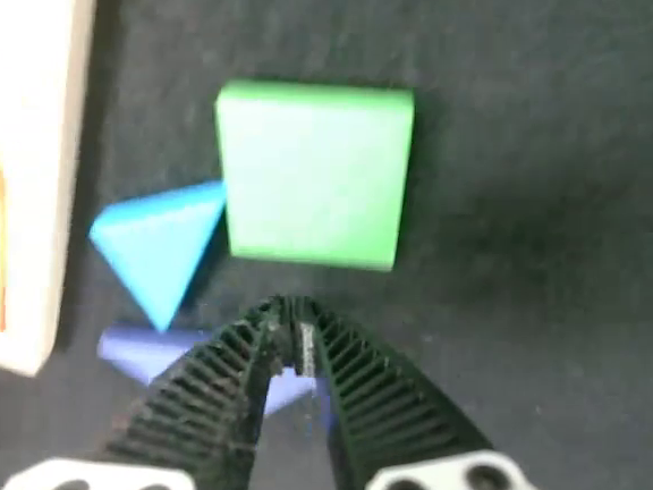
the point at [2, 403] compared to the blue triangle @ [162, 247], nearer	The blue triangle @ [162, 247].
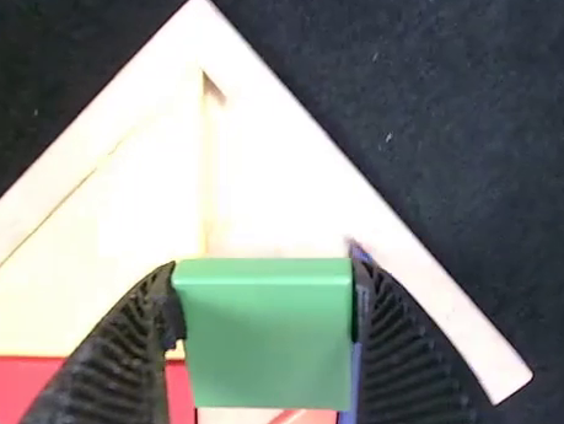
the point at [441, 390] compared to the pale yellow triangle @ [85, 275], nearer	The point at [441, 390].
